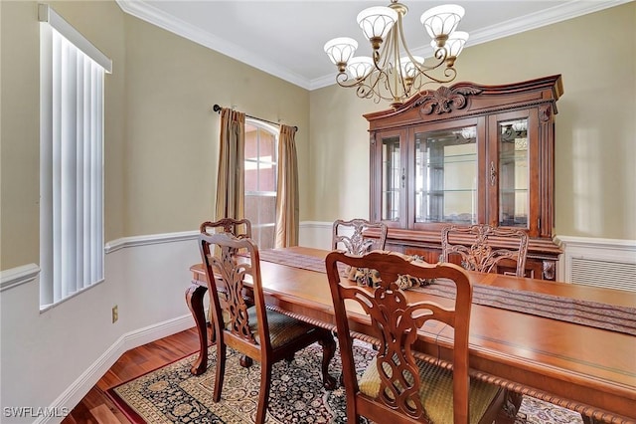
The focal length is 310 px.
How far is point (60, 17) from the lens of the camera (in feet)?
5.47

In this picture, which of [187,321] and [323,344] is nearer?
[323,344]

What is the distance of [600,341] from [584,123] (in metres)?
2.26

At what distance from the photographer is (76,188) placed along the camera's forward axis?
6.21ft

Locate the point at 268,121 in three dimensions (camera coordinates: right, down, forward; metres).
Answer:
(-0.58, -1.06, 3.66)

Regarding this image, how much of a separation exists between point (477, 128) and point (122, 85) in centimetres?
288

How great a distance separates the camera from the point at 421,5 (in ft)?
8.21

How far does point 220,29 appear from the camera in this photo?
290 centimetres

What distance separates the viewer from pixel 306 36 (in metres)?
2.98

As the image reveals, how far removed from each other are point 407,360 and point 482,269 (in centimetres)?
124

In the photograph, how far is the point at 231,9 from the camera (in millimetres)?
2584

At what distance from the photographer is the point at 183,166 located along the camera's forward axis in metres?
2.85

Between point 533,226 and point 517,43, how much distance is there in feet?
5.59

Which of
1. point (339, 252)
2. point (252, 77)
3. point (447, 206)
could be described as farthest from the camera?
point (252, 77)

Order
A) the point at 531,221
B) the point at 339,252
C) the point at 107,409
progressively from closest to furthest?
the point at 339,252
the point at 107,409
the point at 531,221

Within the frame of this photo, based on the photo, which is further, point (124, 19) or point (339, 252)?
point (124, 19)

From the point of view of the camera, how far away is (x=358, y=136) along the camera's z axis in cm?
380

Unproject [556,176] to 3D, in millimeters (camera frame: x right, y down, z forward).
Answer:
(2022, -298, 2627)

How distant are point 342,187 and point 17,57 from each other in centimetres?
308

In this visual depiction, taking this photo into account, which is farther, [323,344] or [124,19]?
[124,19]

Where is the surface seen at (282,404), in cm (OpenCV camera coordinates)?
(-20, 111, 180)

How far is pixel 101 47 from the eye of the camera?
2.16m

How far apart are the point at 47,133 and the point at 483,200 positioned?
2979mm
